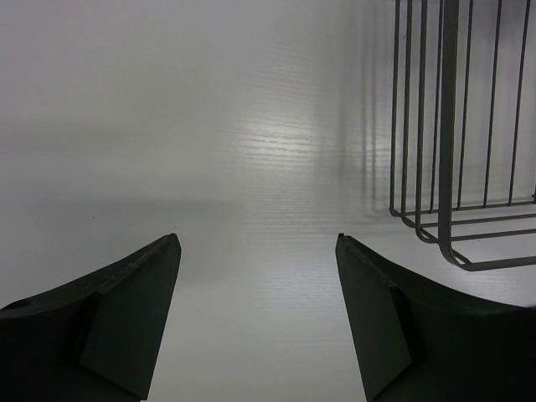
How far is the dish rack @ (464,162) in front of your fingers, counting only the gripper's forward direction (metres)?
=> 0.152 meters.
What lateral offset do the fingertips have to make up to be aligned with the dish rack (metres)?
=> Right 0.199 meters.
